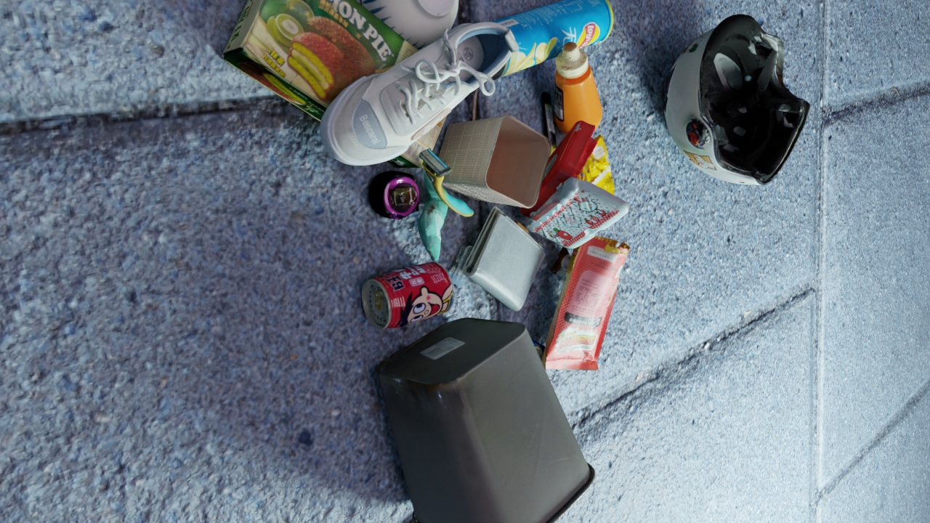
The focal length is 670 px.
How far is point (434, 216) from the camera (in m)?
0.786
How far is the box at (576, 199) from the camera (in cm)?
85.2
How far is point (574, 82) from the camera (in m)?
0.866
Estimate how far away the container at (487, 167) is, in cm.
81.8
